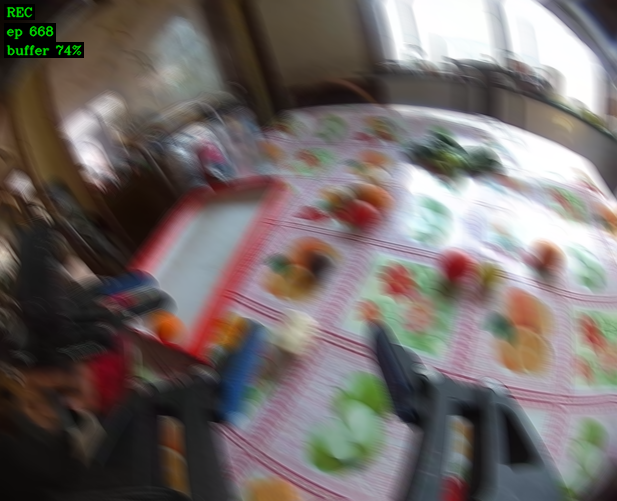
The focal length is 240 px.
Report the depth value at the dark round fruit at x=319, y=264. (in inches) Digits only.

9.4

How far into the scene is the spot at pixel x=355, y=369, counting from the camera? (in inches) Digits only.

7.0

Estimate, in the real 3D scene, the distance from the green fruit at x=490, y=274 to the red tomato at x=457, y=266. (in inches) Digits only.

1.5

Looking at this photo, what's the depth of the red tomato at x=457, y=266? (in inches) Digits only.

7.6

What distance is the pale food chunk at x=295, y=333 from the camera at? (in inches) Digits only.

7.3

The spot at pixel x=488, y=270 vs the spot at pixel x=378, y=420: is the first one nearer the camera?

no

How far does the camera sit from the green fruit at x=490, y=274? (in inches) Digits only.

7.1

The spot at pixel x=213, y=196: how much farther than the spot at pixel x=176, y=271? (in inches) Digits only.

4.2

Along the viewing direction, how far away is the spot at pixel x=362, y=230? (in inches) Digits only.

11.3

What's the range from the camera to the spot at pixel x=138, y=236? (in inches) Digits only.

40.8

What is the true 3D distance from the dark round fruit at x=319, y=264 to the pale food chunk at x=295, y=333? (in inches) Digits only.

3.2

